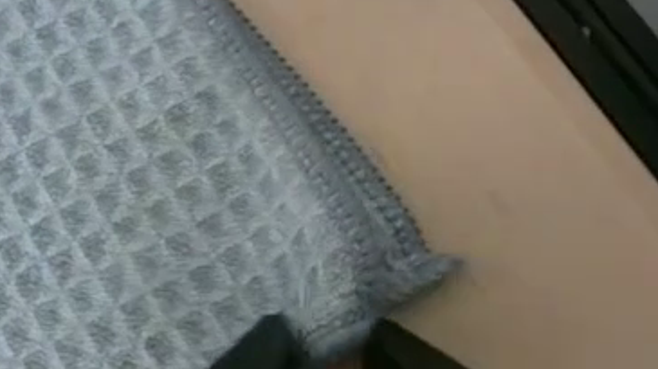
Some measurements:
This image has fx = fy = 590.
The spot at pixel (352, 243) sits 11 centimeters from the camera.
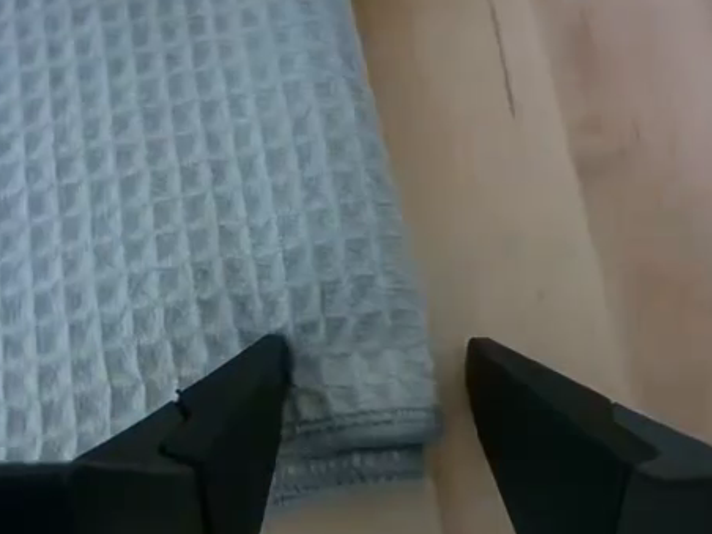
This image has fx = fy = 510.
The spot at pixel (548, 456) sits 7 centimeters from the camera.
